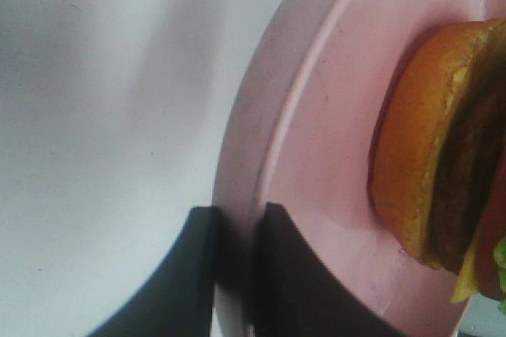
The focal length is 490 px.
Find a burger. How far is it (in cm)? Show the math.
Location: (459, 187)
Edge pixels: (460, 23), (460, 299)
Size in pixels = 299 - 23 = 276 px
Real size ≈ 9.4 cm
Distance from the camera = focal length × real size / size in pixels = 490 × 9.4 / 276 = 16.7 cm
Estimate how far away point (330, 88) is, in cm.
15.1
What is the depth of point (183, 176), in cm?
27.6
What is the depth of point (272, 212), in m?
0.11
